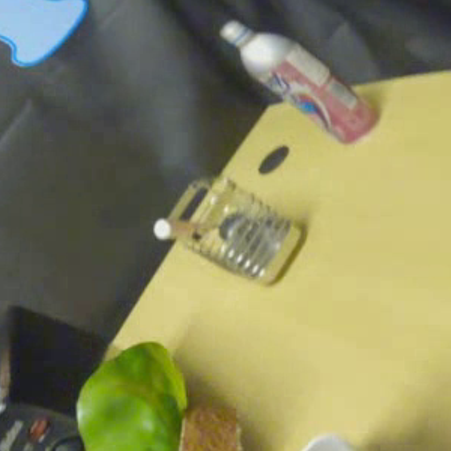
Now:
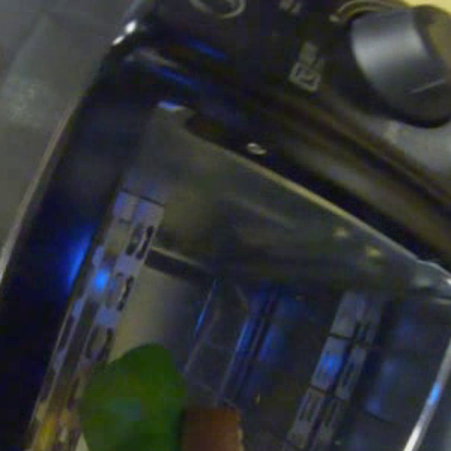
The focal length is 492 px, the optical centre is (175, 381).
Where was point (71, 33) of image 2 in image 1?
[50, 122]
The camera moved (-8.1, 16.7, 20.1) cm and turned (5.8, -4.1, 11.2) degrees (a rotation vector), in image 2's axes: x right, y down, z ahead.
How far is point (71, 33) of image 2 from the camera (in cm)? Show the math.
Match in image 1: (50, 122)
Lens distortion: too large to triangulate
Estimated depth ≈ 44.4 cm
